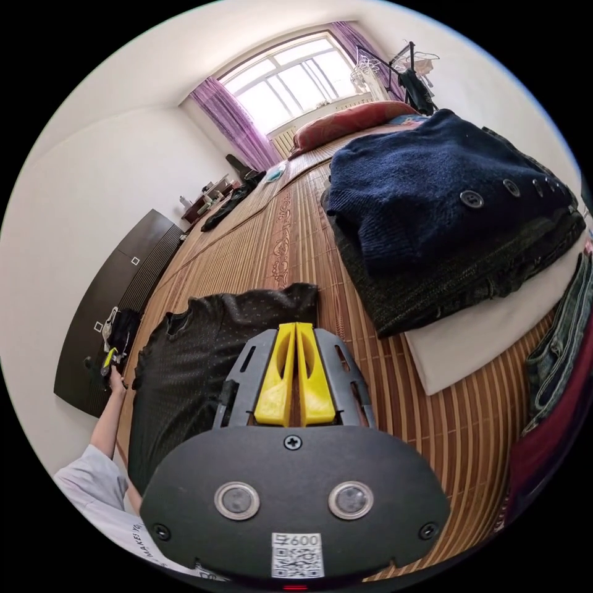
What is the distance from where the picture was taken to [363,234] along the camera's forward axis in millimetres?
126

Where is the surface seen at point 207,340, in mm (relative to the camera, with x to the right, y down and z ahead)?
(-211, 84, 372)

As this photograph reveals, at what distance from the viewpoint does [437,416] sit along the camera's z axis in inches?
4.07

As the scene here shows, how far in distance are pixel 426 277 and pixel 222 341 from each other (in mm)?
350

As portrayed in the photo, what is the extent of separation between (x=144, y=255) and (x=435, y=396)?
2.334m

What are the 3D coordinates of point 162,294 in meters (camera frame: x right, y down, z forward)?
(-0.828, -0.063, 0.886)

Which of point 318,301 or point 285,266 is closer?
point 318,301

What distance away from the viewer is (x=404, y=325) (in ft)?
0.376

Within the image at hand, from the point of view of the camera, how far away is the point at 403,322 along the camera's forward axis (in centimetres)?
11.4

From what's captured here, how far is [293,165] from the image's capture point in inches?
27.09

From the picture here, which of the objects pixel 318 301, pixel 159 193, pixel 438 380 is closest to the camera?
pixel 438 380

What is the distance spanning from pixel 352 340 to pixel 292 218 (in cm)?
32.6

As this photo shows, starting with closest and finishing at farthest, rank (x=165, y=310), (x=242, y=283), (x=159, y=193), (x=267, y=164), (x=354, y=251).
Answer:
1. (x=354, y=251)
2. (x=242, y=283)
3. (x=165, y=310)
4. (x=159, y=193)
5. (x=267, y=164)

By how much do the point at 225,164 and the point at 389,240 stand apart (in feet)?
14.947

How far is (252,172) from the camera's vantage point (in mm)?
3050

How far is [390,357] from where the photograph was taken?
154 mm

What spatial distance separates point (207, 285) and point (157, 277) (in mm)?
1624

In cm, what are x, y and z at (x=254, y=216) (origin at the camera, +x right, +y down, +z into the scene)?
(-16.7, -34.0, 61.4)

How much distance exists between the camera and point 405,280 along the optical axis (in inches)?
4.45

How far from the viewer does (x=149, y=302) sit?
1103 mm

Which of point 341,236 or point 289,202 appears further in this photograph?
point 289,202

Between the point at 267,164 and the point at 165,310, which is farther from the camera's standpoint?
the point at 267,164

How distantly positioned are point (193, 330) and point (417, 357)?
1.670 ft
